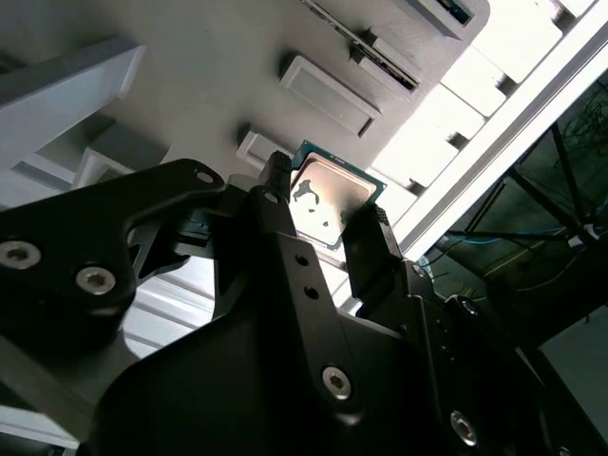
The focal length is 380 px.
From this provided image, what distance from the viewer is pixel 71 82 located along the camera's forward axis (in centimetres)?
13.7

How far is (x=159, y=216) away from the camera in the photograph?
9.0 cm

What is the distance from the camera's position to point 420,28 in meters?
0.193

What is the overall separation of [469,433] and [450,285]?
1440 millimetres

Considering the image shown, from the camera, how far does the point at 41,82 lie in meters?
0.122

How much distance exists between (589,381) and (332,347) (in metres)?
1.284

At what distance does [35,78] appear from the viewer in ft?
0.401

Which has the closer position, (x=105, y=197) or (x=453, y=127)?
(x=105, y=197)

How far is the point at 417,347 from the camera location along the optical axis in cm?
8.7

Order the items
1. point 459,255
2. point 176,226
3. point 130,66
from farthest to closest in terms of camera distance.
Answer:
point 459,255 → point 130,66 → point 176,226

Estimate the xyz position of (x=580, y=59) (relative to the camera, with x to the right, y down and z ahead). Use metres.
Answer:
(0.158, -0.095, 0.211)

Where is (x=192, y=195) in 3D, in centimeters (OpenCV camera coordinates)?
(-2.9, -0.8, 9.9)

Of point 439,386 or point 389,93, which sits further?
point 389,93

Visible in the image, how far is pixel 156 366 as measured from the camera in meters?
0.060

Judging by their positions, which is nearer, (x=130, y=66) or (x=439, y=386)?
(x=439, y=386)

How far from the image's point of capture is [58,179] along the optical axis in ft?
0.791

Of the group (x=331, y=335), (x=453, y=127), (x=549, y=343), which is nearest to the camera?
(x=331, y=335)

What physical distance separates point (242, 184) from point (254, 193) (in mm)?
14

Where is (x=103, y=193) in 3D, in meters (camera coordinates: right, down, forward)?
(-0.045, -0.007, 0.083)

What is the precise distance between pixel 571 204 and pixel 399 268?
1346 mm

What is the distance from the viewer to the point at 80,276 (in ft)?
0.209

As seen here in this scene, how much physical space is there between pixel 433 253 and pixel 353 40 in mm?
1186

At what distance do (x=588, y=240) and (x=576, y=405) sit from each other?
0.469m
